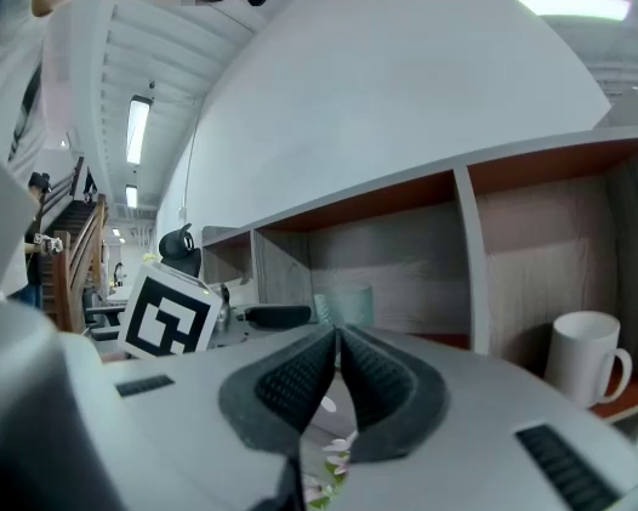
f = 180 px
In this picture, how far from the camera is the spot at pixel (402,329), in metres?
0.286 metres.
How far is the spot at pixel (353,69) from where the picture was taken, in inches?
Its depth is about 12.1 inches.
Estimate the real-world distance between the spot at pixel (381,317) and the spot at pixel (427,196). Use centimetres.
I get 21.8 centimetres.
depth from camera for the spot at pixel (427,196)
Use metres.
About 0.194 metres from the camera.
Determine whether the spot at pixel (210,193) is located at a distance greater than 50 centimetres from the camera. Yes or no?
Yes
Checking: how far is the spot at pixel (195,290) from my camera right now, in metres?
About 0.120 metres from the camera.
